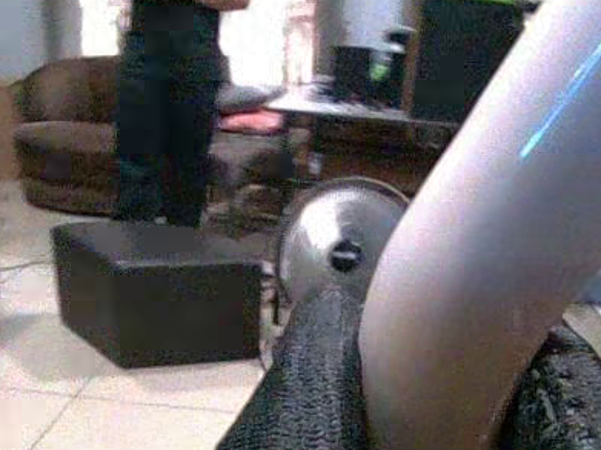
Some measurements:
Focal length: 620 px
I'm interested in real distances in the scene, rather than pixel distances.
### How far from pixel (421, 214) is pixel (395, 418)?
2.4 centimeters

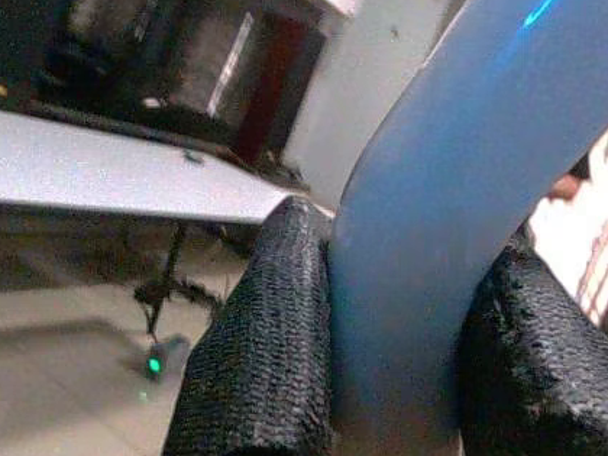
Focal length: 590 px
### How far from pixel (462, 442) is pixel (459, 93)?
4.5 centimeters

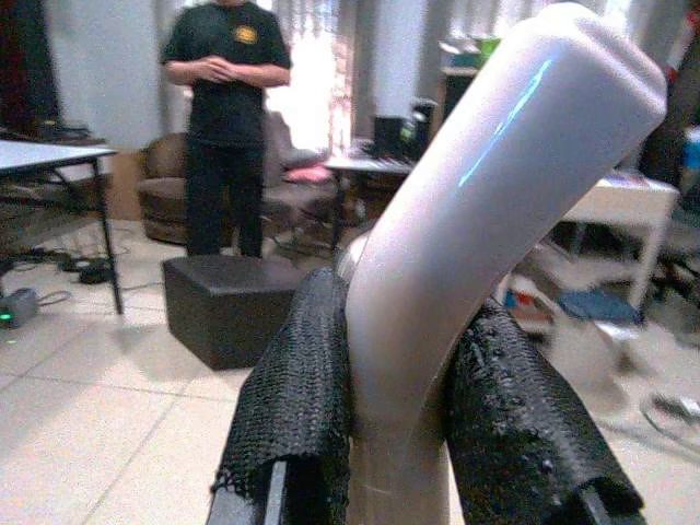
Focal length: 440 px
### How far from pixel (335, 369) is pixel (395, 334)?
1.1 centimeters

